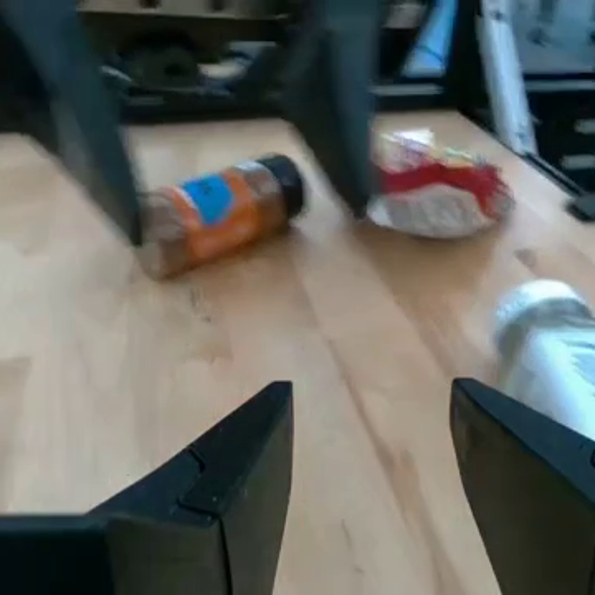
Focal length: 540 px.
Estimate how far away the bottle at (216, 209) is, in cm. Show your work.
Actual size ≈ 4.4 cm
Opposite edges: (205, 175), (230, 250)
Size in the image = √((230 − 205)² + (250 − 175)²) = 79 px
Depth = focal length × actual size ÷ size in the image = 540 × 4.4 ÷ 79 = 30.1 cm
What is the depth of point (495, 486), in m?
0.08
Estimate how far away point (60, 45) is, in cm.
11.6
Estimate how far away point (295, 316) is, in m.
0.28
